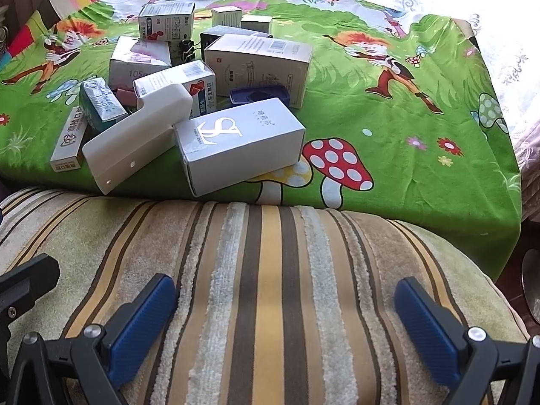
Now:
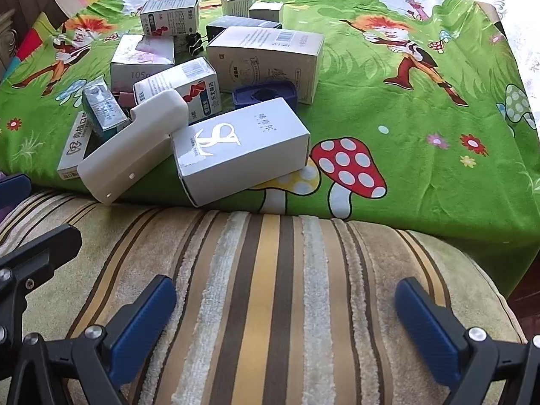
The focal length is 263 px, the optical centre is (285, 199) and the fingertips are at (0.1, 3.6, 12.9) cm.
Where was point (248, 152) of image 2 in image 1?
[250, 142]
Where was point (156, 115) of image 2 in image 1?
[163, 104]
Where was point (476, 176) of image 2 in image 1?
[453, 174]
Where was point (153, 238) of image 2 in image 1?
[156, 229]
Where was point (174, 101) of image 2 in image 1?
[181, 93]
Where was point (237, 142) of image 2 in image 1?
[239, 134]
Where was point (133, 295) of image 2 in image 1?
[138, 283]
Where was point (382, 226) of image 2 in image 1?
[374, 216]
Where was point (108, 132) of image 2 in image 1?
[107, 123]
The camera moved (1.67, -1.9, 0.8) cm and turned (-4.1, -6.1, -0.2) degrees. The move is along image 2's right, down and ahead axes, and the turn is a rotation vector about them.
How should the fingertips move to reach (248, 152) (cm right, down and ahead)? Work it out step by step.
Same point in image 1: (250, 142)
Lens distortion: small
Corrected for the turn = (250, 142) rotated by (4.1, 6.1, 0.2) degrees = (278, 122)
Disparity in x = 278 - 248 = 30 px
Pixels from centre = 278 - 285 = -7 px
Depth = (focal length * move right - pixels from centre * move ahead) / disparity = (263 * 1.67 - (-7) * 0.8) / 30 = (439.21 - (-5.6)) / 30 = 444.81 / 30 = 14.8 cm
Right of the camera = (x - centre x) * depth / focal length = (248 - 285) * 14.8 / 263 = -2.1 cm
Down from the camera = (y - centre y) * depth / focal length = (152 - 199) * 14.8 / 263 = -2.6 cm
Offset = (right, down, depth) - fingertips = (-2.1, -2.6, 14.8) - (0.1, 3.6, 12.9) = (-2.2, -6.2, 1.9) cm
Between the fingers? no
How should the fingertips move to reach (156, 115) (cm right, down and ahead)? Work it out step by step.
Same point in image 1: (163, 104)
Lens distortion: noticeable, but triangulation still works here
Corrected for the turn = (163, 104) rotated by (4.1, 6.1, 0.2) degrees = (193, 86)
Disparity in x = 193 - 156 = 37 px
Pixels from centre = 193 - 285 = -92 px
Depth = (focal length * move right - pixels from centre * move ahead) / disparity = (263 * 1.67 - (-92) * 0.8) / 37 = (439.21 - (-73.6)) / 37 = 512.81 / 37 = 13.9 cm
Right of the camera: about -7.7 cm
Down from the camera: about -5.1 cm
Offset = (right, down, depth) - fingertips = (-7.7, -5.1, 13.9) - (0.1, 3.6, 12.9) = (-7.8, -8.7, 1.0) cm
Between the fingers? no
